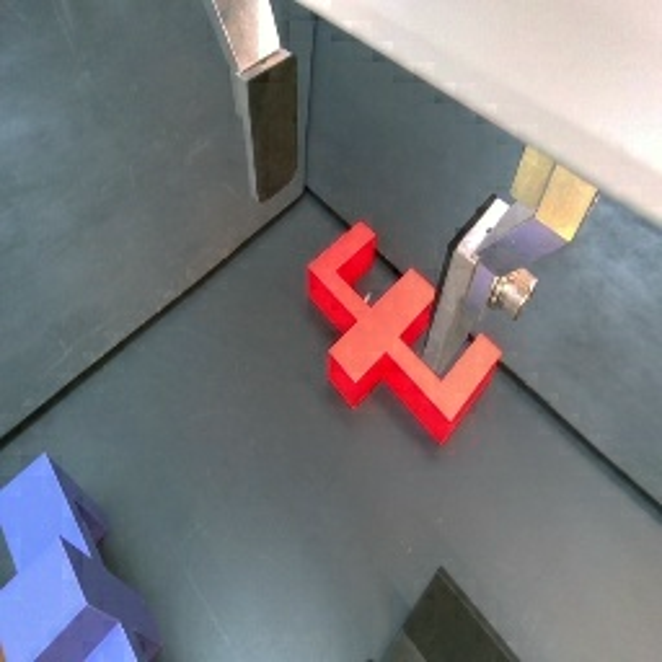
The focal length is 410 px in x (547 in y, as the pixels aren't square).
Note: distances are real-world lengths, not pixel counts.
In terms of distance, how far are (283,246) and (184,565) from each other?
0.23m

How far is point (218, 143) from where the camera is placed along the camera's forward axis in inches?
15.10

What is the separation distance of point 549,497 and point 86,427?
0.35 meters

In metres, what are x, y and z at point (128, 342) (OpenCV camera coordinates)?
(-0.172, 0.006, 0.355)

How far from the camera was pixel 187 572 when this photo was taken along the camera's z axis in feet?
0.88

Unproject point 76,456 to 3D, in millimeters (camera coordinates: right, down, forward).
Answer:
(-188, 70, 306)

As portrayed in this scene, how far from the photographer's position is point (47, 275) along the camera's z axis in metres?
0.31

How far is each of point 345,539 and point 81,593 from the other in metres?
0.16

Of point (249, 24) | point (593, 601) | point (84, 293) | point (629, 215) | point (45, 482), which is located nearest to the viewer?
point (249, 24)

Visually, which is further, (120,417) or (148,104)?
(148,104)

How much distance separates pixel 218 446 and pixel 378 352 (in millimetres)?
134

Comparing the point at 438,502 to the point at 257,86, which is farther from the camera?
the point at 438,502

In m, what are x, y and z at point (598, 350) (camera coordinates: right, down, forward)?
(0.206, 0.009, 0.299)

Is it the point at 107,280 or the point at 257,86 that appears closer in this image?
the point at 257,86

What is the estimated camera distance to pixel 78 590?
171mm

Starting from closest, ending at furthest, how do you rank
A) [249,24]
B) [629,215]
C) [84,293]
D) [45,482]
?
[249,24], [45,482], [629,215], [84,293]

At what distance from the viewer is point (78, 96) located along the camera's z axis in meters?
0.32

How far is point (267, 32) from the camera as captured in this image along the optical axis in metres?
0.13

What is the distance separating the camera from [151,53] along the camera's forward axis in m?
0.35

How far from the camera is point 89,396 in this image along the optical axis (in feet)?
1.08

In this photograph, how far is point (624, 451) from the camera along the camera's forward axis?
292mm

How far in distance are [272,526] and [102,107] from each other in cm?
28.5

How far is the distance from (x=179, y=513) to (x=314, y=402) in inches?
4.60
